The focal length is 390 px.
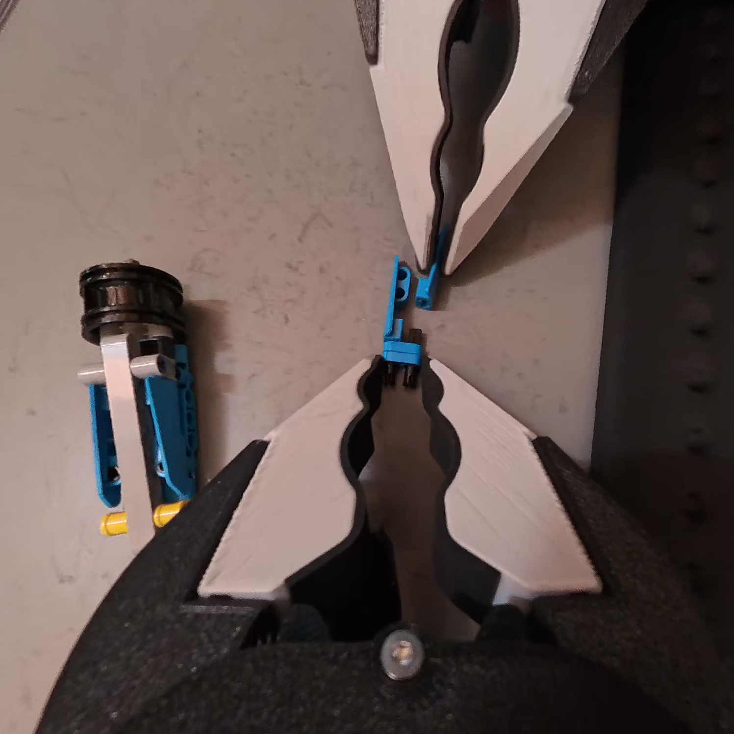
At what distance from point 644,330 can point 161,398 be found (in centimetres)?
17.1

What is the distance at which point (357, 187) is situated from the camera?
0.601 feet

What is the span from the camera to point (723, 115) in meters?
0.160

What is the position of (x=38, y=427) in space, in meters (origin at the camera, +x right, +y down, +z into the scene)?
(-0.119, 0.023, 0.157)

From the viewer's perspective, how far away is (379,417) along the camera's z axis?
0.493ft

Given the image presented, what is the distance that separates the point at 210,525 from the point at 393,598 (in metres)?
0.084

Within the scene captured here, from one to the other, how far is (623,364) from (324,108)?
17.5cm

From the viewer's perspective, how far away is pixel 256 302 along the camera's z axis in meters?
0.168

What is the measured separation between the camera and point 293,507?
7.7cm

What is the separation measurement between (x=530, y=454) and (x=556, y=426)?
69mm

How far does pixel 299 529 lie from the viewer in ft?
0.236

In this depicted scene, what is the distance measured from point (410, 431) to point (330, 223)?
9.7 centimetres

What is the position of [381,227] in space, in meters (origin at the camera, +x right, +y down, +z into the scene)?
(0.008, -0.059, 0.176)

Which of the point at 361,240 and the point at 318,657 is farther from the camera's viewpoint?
the point at 361,240

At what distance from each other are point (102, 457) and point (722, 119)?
0.268 meters

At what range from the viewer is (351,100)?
198 millimetres

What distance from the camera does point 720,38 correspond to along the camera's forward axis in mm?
173

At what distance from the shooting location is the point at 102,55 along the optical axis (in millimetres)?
213

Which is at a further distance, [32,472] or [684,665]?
[32,472]

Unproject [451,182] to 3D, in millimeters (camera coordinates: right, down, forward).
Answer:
(39, -82, 181)
